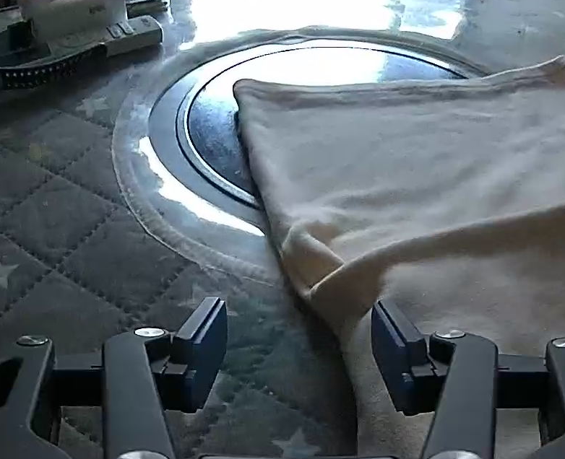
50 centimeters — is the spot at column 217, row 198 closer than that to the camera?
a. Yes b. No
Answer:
a
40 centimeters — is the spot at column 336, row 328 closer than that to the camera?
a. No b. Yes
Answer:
b
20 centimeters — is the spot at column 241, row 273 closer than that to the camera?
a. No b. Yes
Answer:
a
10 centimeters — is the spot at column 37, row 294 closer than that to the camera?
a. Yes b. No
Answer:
b
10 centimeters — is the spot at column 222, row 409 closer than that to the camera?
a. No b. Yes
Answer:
a
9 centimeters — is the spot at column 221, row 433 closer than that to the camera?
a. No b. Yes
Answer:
a
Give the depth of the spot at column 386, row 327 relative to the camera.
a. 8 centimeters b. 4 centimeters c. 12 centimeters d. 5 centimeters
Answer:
c
